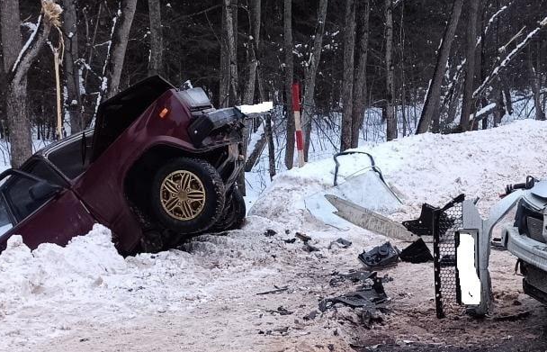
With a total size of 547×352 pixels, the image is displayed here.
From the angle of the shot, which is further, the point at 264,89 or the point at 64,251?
the point at 264,89

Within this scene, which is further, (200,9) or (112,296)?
(200,9)

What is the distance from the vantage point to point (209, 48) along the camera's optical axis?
20255mm

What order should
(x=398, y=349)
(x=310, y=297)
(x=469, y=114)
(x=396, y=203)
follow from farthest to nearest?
(x=469, y=114) > (x=396, y=203) > (x=310, y=297) > (x=398, y=349)

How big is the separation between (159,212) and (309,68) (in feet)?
40.0

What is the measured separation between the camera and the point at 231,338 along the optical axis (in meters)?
5.26

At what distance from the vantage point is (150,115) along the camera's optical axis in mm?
7540

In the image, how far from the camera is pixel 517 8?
24521 mm

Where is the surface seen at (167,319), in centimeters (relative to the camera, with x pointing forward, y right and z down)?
(587, -85, 117)

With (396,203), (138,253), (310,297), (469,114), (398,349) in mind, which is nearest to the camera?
(398,349)

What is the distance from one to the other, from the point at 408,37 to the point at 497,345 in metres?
21.6

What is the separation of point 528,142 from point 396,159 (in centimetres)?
331

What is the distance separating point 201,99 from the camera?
26.3ft

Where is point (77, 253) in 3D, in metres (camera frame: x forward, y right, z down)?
(7.04, -1.88, 0.74)

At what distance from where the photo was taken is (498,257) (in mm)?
7072

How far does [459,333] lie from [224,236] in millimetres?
3741

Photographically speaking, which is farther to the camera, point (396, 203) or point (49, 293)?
point (396, 203)

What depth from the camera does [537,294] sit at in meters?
4.53

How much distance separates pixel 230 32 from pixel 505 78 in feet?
53.4

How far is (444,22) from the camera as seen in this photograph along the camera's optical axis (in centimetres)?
2327

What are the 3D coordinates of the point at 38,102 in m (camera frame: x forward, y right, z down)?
(21.53, -6.94, -2.23)

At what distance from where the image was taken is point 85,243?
7.24 metres

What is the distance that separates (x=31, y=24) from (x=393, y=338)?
10903 mm
